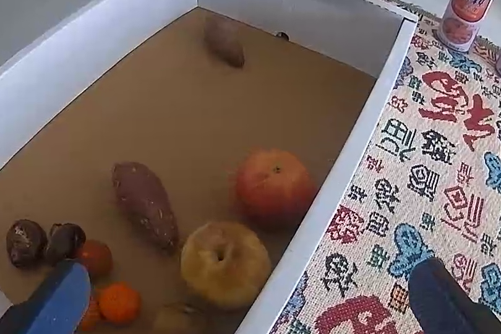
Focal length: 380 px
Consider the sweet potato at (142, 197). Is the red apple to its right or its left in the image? Right
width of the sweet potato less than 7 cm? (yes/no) Yes
